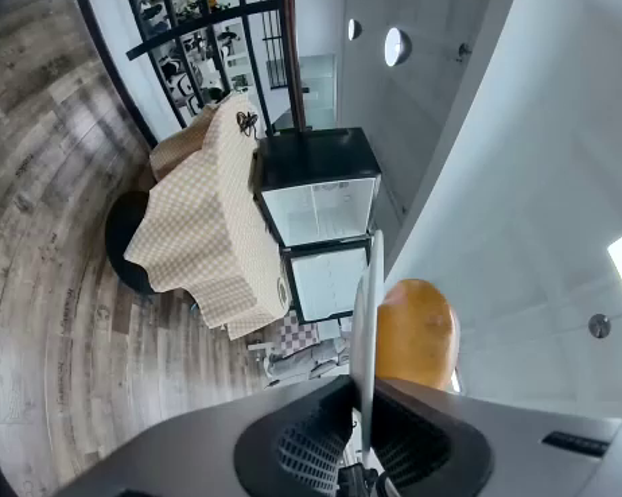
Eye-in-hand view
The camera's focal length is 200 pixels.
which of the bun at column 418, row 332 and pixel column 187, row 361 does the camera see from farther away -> pixel column 187, row 361
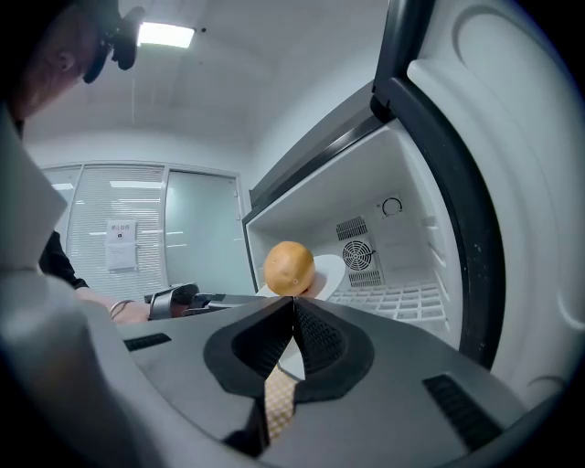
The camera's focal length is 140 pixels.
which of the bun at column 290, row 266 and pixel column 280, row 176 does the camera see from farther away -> pixel column 280, row 176
